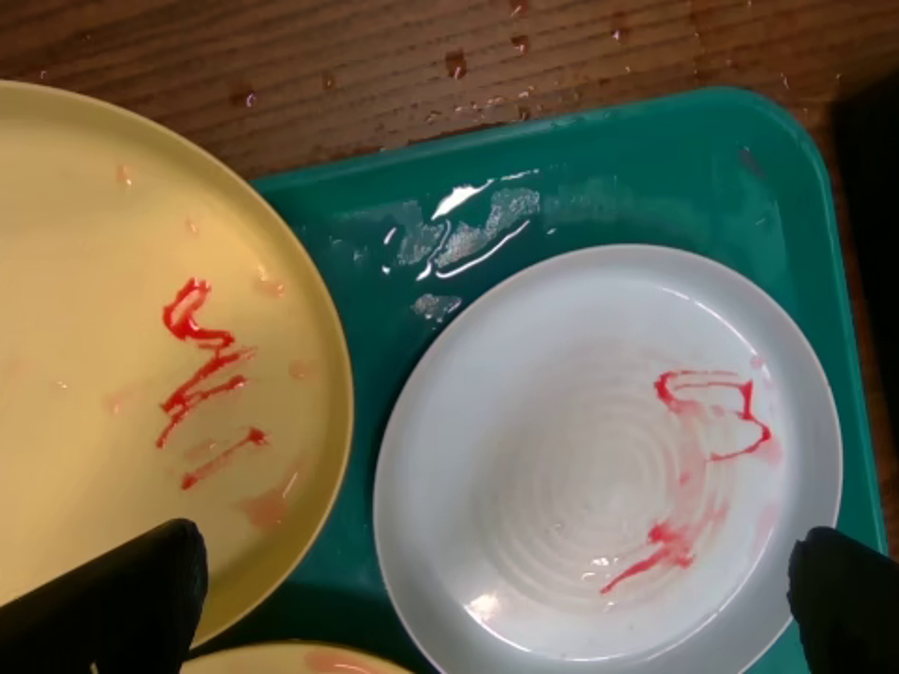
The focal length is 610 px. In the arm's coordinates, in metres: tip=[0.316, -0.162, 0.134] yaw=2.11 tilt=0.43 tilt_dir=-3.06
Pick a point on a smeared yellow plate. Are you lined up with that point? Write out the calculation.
Smeared yellow plate: at (72, 212)
Where the gripper would land: (429, 405)
Gap right in the picture ~ -0.110 m
Gap up in the picture ~ 0.065 m
Picture right, in the arm's axes = (cos(yaw), sin(yaw)) = (cos(2.11), sin(2.11)) = (-0.513, 0.858)
Picture up, in the arm's axes = (-sin(yaw), cos(yaw)) = (-0.858, -0.513)
Move = gap right * picture right + gap up * picture up = -0.110 * (-0.513, 0.858) + 0.065 * (-0.858, -0.513) = (0.001, -0.128) m
Target = tip + move = (0.316, -0.162) + (0.001, -0.128) = (0.317, -0.290) m
Distance to move = sqrt(0.001**2 + (-0.128)**2) = 0.128 m
Lined up (within 0.02 m)? 0.128 >= 0.02, so no
